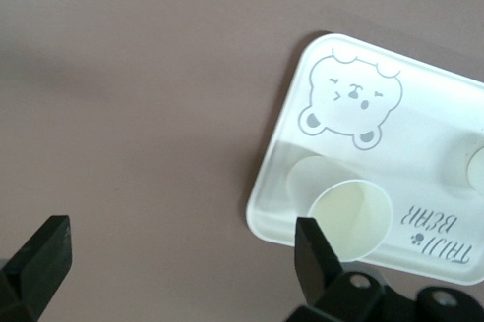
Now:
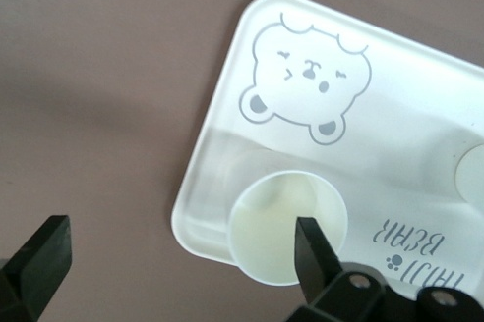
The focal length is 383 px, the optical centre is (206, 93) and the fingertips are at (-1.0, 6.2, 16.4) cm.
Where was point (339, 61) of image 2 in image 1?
[377, 84]
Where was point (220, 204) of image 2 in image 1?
[283, 199]
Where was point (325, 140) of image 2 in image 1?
[364, 146]
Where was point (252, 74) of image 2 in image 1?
[309, 97]
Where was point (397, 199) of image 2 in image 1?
[421, 190]
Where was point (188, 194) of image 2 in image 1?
[258, 193]
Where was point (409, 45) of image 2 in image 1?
[432, 69]
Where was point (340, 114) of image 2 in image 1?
[377, 125]
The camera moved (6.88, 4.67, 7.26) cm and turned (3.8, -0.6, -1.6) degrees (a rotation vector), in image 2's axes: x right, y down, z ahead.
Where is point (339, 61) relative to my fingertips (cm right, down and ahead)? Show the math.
Same point in image 1: (377, 84)
Lens distortion: small
With the camera's turn undone = (377, 84) rotated by (-3.8, 0.6, 1.6) degrees = (382, 114)
Shift in y = 114 - 61 = 53 px
Pixels from centre = 114 - 93 = 21 px
Depth = (focal length · move down - pixels from centre · move ahead) / shift = (383 · 4.67 - 21 · 7.26) / 53 = (1788.61 - 152.46) / 53 = 1636.15 / 53 = 30.9 cm
Right of the camera = (x - centre x) · depth / focal length = (339 - 206) · 30.9 / 383 = 10.7 cm
Down from the camera = (y - centre y) · depth / focal length = (61 - 93) · 30.9 / 383 = -2.6 cm
From the fingertips = (right, down, depth) - fingertips = (10.7, -2.6, 30.9) - (-1.0, 6.2, 16.4) = (11.7, -8.8, 14.5) cm
Between the fingers? no
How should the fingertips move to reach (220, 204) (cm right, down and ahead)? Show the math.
Same point in image 1: (283, 199)
Lens distortion: small
With the camera's turn undone = (283, 199) rotated by (-3.8, 0.6, 1.6) degrees = (285, 229)
Shift in x = 285 - 220 = 65 px
Pixels from centre = 285 - 206 = 79 px
Depth = (focal length · move right - pixels from centre · move ahead) / shift = (383 · 6.88 - 79 · 7.26) / 65 = (2635.04 - 573.54) / 65 = 2061.5 / 65 = 31.7 cm
Right of the camera = (x - centre x) · depth / focal length = (220 - 206) · 31.7 / 383 = 1.2 cm
Down from the camera = (y - centre y) · depth / focal length = (204 - 93) · 31.7 / 383 = 9.2 cm
From the fingertips = (right, down, depth) - fingertips = (1.2, 9.2, 31.7) - (-1.0, 6.2, 16.4) = (2.2, 3.0, 15.3) cm
Between the fingers? no
